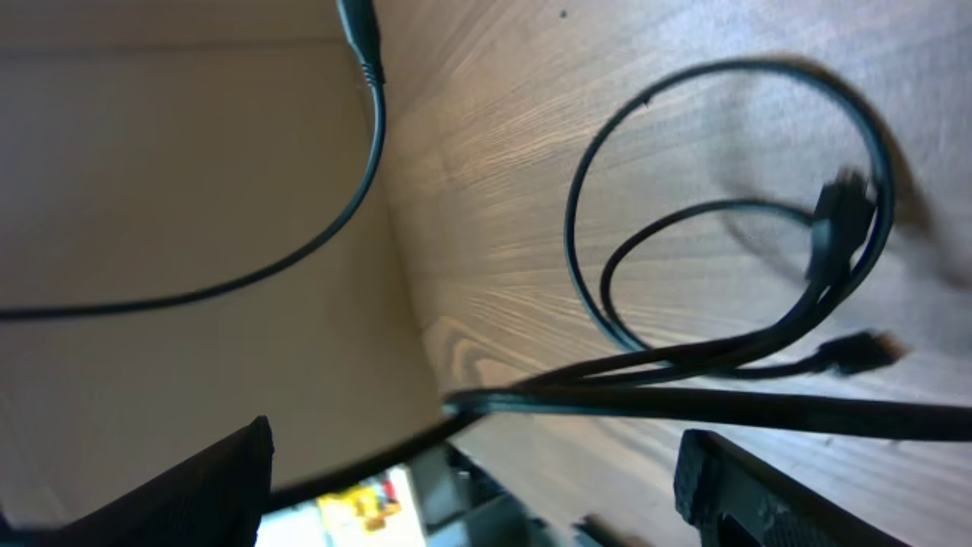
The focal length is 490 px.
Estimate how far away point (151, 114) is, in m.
0.652
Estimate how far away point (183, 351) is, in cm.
67.6
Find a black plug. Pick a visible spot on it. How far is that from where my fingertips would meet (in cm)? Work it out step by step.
Where the fingertips would meet: at (479, 453), depth ≈ 9.5 cm
Black plug: at (845, 207), depth ≈ 20.1 cm
Forward = object depth − fingertip depth = 20.1 − 9.5 = 10.6 cm
Right of the fingertips ≈ 15.0 cm
Down from the fingertips ≈ -6.2 cm
Total distance = √(forward² + right² + down²) = √(10.6² + 15.0² + (-6.2)²) = 19.4 cm
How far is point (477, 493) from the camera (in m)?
2.370
